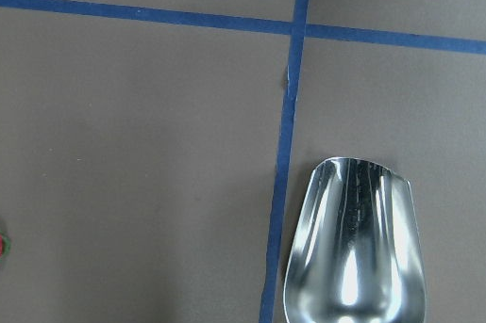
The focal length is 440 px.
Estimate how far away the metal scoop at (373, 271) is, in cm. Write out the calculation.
Physical size ≈ 9.6 cm
Opposite edges: (288, 264), (423, 276)
Apparent size = √((423 - 288)² + (276 - 264)²) = 136 px
Distance from the camera = focal length × physical size / apparent size = 440 × 9.6 / 136 = 31.1 cm
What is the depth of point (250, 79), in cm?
33.1
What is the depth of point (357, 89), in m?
0.329
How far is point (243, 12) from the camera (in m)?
0.330
